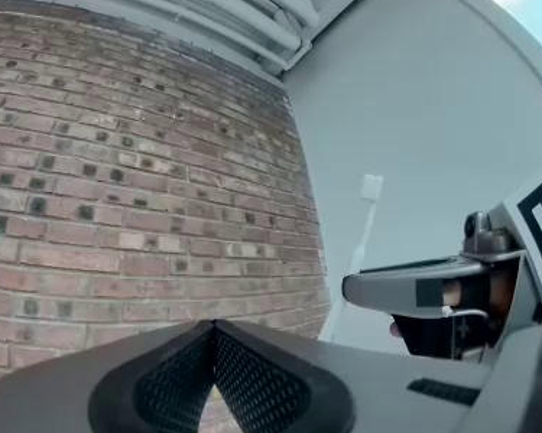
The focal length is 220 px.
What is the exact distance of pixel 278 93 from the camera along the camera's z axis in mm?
1252

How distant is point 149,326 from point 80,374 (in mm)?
498

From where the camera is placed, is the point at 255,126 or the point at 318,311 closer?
the point at 318,311

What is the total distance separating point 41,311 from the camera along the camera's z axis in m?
0.267

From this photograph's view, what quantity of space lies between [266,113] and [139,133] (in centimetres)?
69.7

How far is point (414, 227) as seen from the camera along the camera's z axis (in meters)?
0.799

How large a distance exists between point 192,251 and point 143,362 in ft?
1.796

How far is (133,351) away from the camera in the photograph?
59 mm

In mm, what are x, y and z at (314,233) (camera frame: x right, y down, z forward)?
(195, 74, 1000)

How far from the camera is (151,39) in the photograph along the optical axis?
2.341ft

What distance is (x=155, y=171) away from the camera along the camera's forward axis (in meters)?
0.558

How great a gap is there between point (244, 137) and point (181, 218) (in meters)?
0.481

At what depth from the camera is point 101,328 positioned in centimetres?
35.0

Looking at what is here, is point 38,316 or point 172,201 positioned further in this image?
point 172,201

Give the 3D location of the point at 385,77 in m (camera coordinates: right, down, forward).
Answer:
(0.571, -0.645, 0.934)

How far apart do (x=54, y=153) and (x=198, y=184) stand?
42.4 cm

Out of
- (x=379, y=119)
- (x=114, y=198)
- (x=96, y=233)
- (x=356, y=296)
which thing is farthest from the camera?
(x=379, y=119)

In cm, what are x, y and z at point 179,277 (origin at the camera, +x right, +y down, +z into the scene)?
(-23.0, 16.2, 51.9)

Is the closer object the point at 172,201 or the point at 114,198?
the point at 114,198

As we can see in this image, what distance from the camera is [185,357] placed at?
0.070 metres

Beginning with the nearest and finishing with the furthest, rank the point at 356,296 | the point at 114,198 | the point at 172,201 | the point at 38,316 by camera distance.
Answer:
the point at 356,296
the point at 38,316
the point at 114,198
the point at 172,201

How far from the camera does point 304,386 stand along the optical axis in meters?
0.053

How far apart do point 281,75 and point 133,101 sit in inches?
44.23
